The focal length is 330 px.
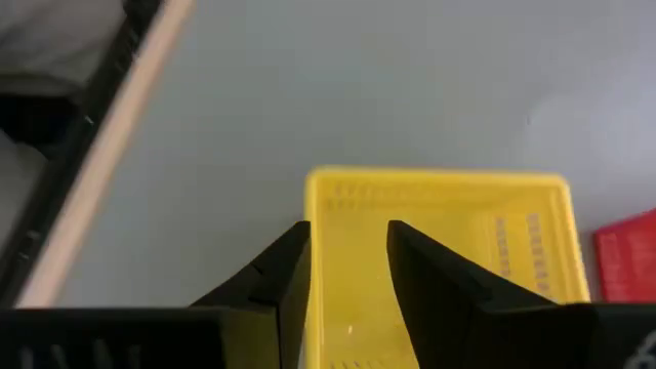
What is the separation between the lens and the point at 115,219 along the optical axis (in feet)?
0.638

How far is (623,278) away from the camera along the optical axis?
0.233 m

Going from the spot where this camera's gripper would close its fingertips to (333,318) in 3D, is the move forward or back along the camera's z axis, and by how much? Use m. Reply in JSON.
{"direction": "forward", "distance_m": 0.093}

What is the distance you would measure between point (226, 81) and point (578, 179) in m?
0.290

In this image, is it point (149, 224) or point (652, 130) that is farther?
point (652, 130)

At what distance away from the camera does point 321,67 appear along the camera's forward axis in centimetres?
26.0

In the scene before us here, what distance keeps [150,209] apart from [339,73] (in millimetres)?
166

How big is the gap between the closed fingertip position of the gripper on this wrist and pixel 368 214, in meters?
0.114

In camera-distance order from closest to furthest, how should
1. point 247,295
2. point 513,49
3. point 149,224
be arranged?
point 247,295
point 149,224
point 513,49

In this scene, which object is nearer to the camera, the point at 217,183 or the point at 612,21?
the point at 217,183

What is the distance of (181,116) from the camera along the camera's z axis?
22.1 cm

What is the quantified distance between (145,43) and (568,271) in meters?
0.301

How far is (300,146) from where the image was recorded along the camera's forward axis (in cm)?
23.1

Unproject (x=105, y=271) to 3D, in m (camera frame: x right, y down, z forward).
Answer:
(-0.124, 0.050, 0.186)

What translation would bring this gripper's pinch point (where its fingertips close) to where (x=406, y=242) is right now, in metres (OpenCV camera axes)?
(0.010, -0.003, -0.022)

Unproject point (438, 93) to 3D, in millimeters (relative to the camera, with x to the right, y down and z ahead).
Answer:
(93, -73, 274)

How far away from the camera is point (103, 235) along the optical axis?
19.1 centimetres

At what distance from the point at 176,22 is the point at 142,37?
0.027 meters

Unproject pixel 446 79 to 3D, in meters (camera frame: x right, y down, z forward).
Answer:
(0.102, -0.087, 0.280)

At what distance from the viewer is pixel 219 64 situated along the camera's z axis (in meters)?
0.242

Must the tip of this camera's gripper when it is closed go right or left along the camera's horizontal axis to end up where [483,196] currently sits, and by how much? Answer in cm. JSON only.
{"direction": "right", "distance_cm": 8.8}

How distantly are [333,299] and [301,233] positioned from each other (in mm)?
124

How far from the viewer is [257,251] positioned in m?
0.209

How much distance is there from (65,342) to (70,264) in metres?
0.191

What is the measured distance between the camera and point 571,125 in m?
0.290

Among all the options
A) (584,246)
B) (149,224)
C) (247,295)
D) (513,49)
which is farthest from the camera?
(513,49)
